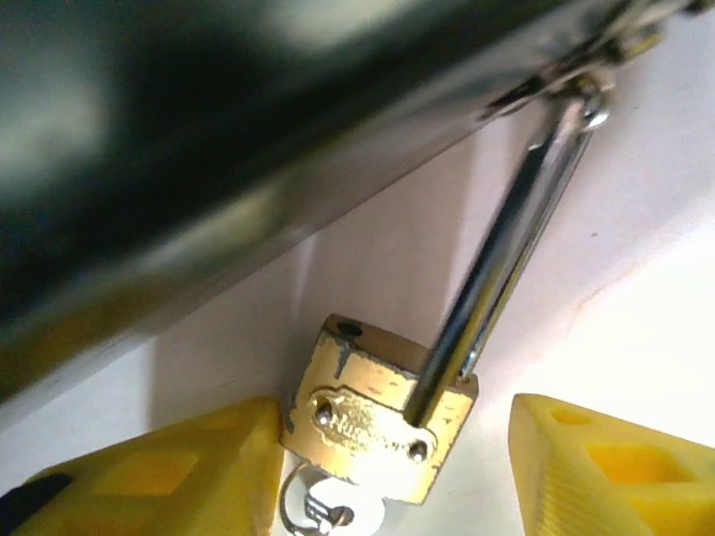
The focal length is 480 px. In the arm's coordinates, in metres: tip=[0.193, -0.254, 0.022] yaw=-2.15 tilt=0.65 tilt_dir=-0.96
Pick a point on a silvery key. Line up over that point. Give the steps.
Silvery key: at (323, 513)
Going straight down, the gripper lands at: (395, 420)
Gap right in the image ≈ -0.013 m
Gap up in the image ≈ -0.017 m
Image right, in the arm's axes = (cos(yaw), sin(yaw)) = (cos(-2.15), sin(-2.15)) = (-0.547, -0.837)
Image up, in the arm's axes = (-sin(yaw), cos(yaw)) = (0.837, -0.547)
Move = gap right × image right + gap up × image up = -0.013 × (-0.547, -0.837) + (-0.017) × (0.837, -0.547) = (-0.007, 0.020) m
Goal = tip + move = (0.193, -0.254) + (-0.007, 0.020) = (0.186, -0.234) m
Distance to move = √((-0.007)² + 0.020²) = 0.021 m
Lined up before the move (within 0.02 m)? 0.021 ≥ 0.02, so no
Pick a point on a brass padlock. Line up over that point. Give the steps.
Brass padlock: at (369, 418)
Going straight down, the gripper lands at: (395, 420)
Gap right in the image ≈ -0.007 m
Gap up in the image ≈ 0.003 m
Image right, in the arm's axes = (cos(yaw), sin(yaw)) = (cos(-2.15), sin(-2.15)) = (-0.547, -0.837)
Image up, in the arm's axes = (-sin(yaw), cos(yaw)) = (0.837, -0.547)
Move = gap right × image right + gap up × image up = -0.007 × (-0.547, -0.837) + 0.003 × (0.837, -0.547) = (0.006, 0.004) m
Goal = tip + move = (0.193, -0.254) + (0.006, 0.004) = (0.199, -0.250) m
Distance to move = √(0.006² + 0.004²) = 0.007 m
Lined up before the move (within 0.02 m)? 0.007 < 0.02, so yes
